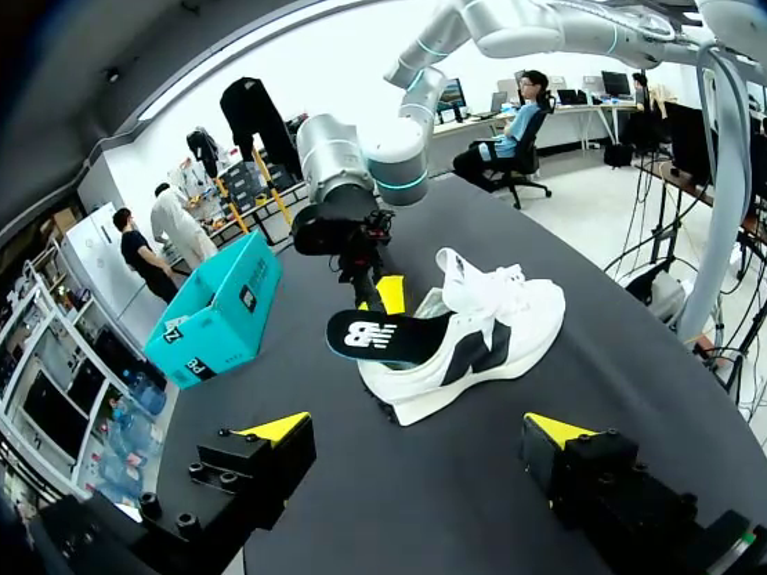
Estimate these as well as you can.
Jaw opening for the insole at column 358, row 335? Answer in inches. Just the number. 2.0
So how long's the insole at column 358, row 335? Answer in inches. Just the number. 4.9
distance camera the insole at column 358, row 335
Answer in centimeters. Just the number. 29.5
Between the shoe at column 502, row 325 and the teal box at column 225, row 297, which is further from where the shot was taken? teal box
